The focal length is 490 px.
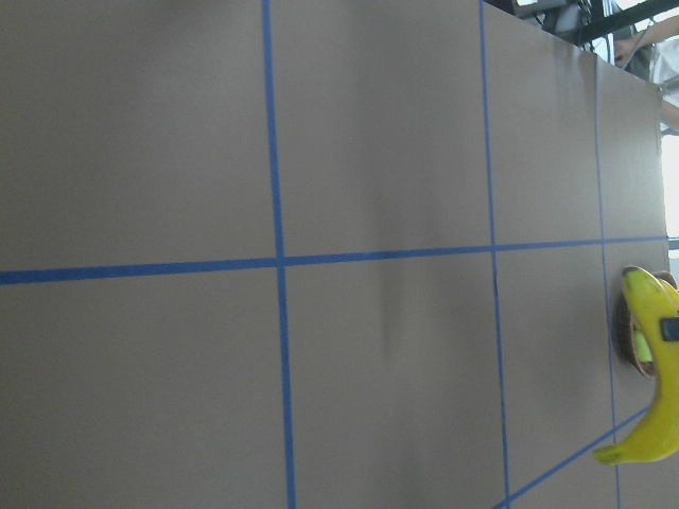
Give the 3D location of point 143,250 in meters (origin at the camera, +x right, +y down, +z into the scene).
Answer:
(-0.171, -0.005, 0.430)

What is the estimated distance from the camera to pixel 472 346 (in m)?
0.725

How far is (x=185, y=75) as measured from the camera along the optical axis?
0.462 metres

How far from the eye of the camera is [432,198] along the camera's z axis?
683 mm

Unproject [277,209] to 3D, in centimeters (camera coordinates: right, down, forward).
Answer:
(-6.6, -5.0, 52.0)

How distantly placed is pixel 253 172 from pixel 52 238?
0.637 feet

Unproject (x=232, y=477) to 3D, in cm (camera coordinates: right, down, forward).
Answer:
(-10.3, 21.3, 47.3)

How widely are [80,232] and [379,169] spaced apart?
13.90 inches

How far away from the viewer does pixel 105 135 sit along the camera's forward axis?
0.415 meters

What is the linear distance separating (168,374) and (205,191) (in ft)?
0.565

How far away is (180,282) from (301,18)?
325 millimetres

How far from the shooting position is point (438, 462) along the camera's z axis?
0.665 metres

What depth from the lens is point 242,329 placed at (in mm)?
488

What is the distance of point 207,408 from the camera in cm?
46.0

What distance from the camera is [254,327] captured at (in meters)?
0.496

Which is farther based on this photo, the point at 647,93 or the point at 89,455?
the point at 647,93

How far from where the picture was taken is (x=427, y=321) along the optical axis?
0.663m

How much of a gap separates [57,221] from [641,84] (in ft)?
4.366

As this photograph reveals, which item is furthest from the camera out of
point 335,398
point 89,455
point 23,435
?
point 335,398

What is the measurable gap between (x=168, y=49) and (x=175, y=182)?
0.405 feet

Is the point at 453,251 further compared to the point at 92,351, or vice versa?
the point at 453,251

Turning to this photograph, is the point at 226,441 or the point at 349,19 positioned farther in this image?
the point at 349,19

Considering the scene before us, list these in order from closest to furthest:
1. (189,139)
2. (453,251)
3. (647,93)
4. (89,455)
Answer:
(89,455) < (189,139) < (453,251) < (647,93)
